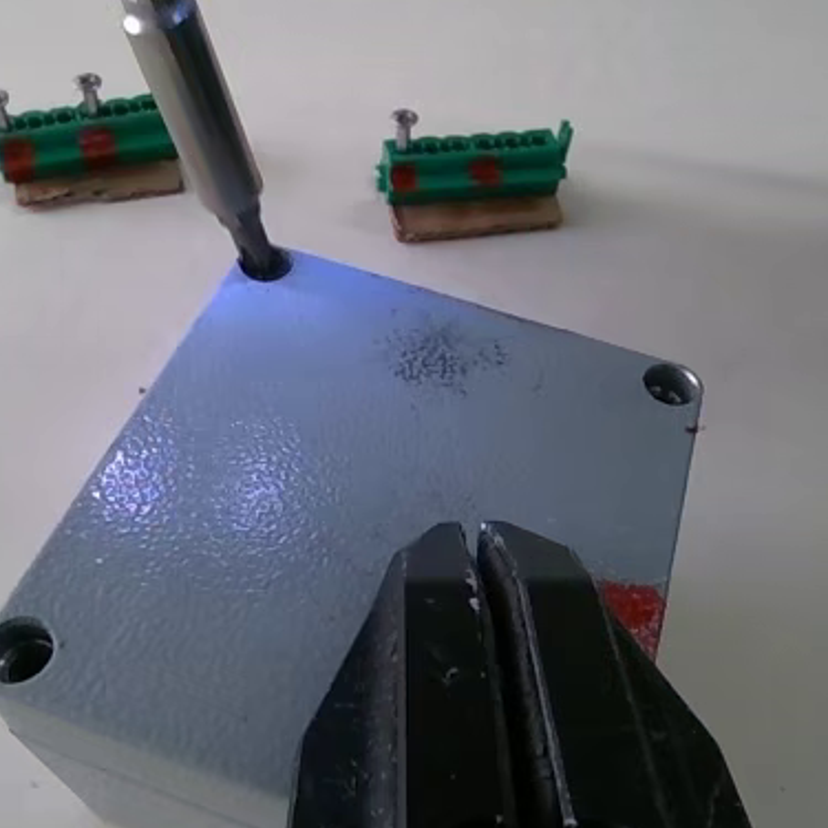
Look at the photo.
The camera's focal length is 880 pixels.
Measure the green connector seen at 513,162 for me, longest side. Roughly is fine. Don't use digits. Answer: Five centimetres
